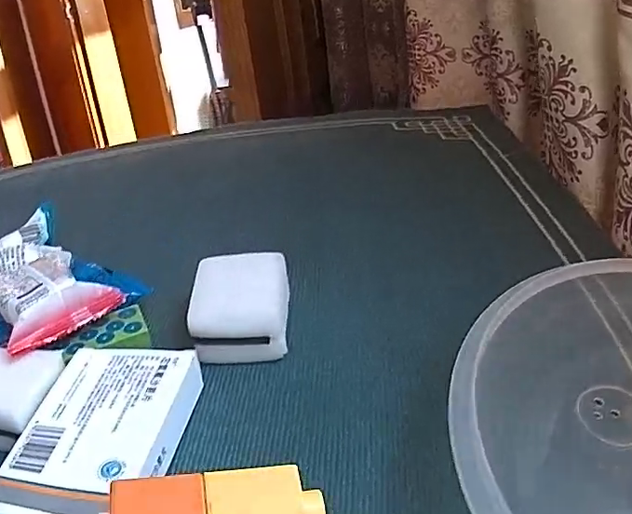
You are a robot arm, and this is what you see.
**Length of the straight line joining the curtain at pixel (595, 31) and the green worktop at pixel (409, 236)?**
about 207 mm

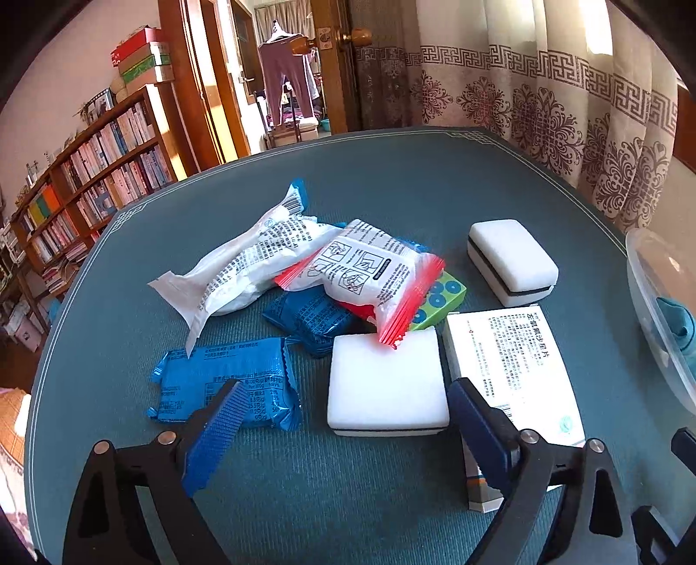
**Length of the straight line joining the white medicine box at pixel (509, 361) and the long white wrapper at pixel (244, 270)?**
about 154 mm

